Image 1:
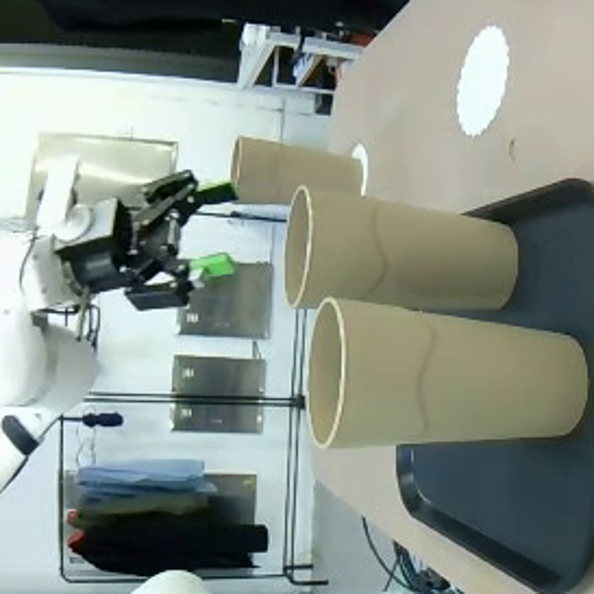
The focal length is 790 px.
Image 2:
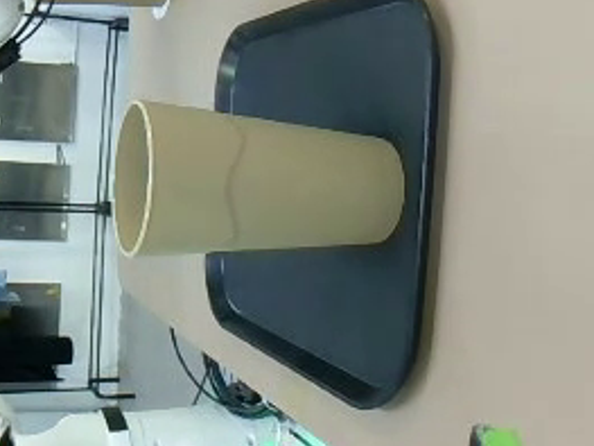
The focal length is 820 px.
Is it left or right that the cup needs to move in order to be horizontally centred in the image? right
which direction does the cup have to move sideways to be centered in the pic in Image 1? left
